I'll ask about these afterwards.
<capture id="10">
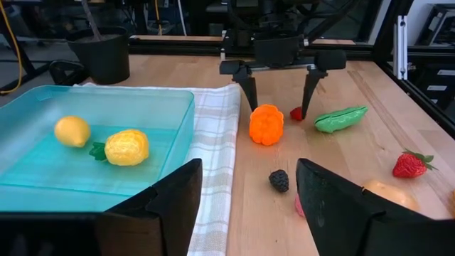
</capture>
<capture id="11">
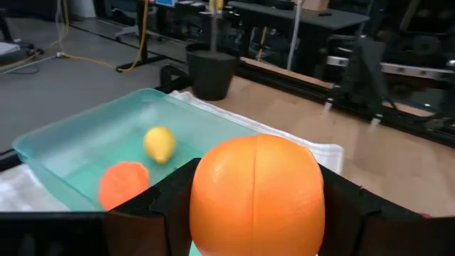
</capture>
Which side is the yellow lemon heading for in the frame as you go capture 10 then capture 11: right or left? right
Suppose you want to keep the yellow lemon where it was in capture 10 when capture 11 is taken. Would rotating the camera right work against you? no
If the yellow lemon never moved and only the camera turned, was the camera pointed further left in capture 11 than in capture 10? yes
